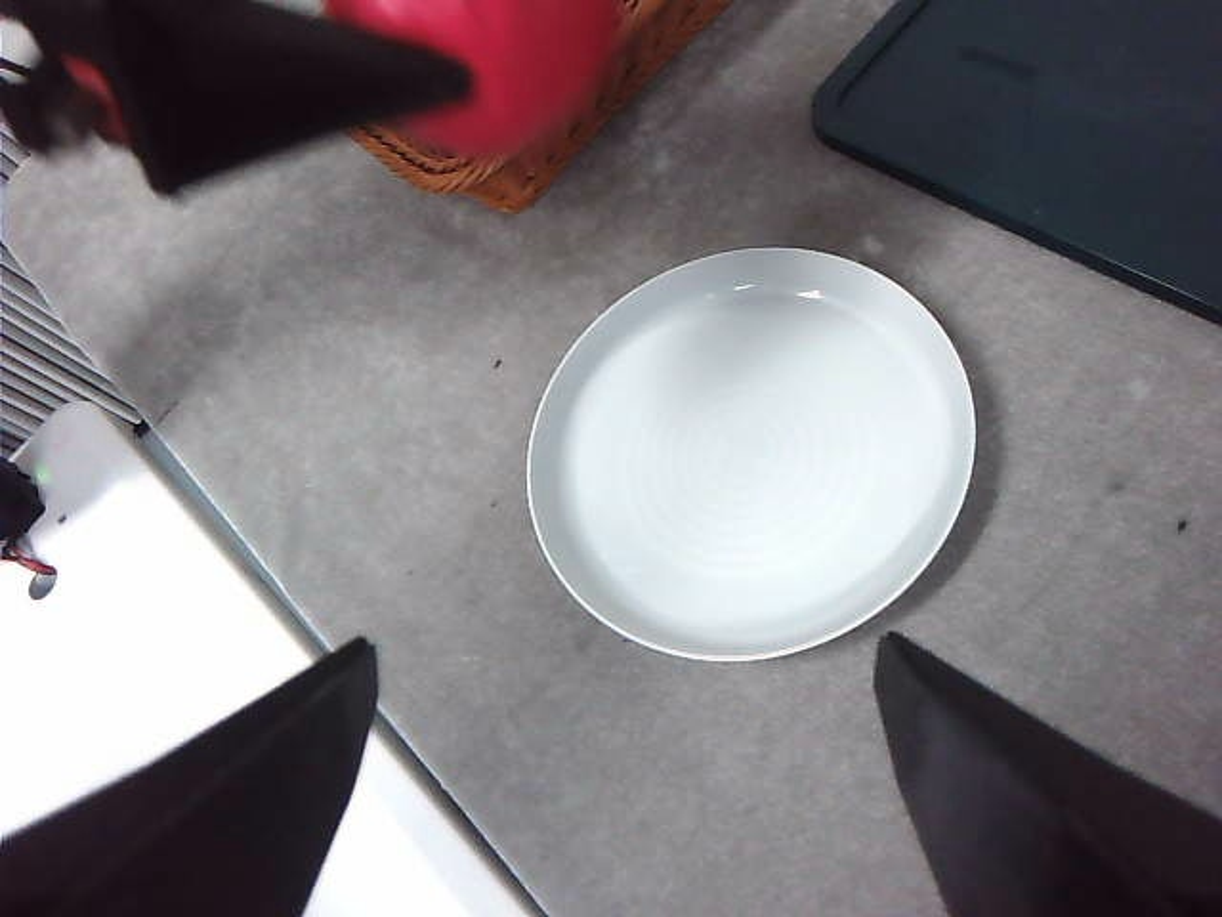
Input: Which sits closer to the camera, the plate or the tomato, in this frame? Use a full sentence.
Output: Looking at the plate and the tomato, the camera sits closer to the tomato.
